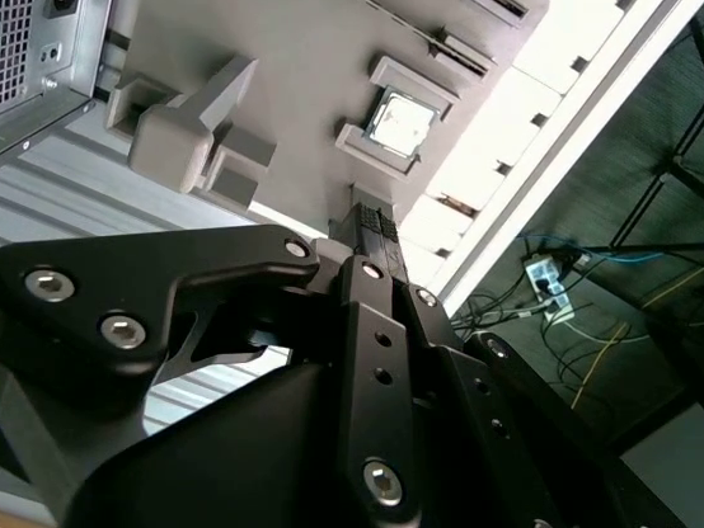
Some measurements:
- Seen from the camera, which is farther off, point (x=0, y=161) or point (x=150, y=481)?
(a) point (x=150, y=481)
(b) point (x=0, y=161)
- (b) point (x=0, y=161)
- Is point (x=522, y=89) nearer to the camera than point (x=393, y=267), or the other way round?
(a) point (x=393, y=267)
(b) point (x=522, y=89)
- (a) point (x=393, y=267)
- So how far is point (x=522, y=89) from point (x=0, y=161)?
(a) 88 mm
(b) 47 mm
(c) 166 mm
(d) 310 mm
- (d) 310 mm
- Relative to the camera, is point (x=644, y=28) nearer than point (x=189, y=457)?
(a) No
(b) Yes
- (a) No
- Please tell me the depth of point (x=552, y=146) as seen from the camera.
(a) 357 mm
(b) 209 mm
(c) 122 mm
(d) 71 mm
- (a) 357 mm
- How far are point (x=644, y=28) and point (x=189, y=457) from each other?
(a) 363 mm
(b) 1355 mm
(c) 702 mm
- (a) 363 mm
